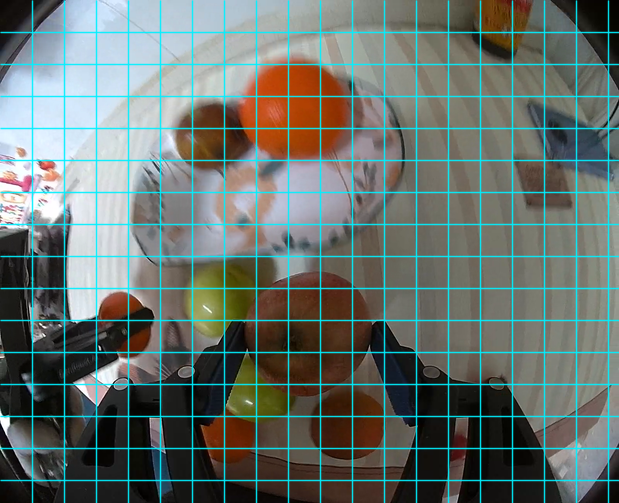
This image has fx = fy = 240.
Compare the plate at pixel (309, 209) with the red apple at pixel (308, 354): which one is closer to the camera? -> The red apple, by the look of it.
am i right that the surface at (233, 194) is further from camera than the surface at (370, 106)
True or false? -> true
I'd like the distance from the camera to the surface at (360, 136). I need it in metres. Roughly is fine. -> It's about 0.16 m away.
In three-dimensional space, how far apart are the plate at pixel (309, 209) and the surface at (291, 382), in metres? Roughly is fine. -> Estimated: 0.12 m.
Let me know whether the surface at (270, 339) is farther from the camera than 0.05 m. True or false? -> true
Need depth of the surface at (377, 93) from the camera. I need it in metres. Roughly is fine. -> Depth: 0.15 m.
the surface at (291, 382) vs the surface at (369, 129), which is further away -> That would be the surface at (369, 129).
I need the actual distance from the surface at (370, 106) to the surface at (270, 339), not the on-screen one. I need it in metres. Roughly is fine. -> My estimate is 0.18 m.
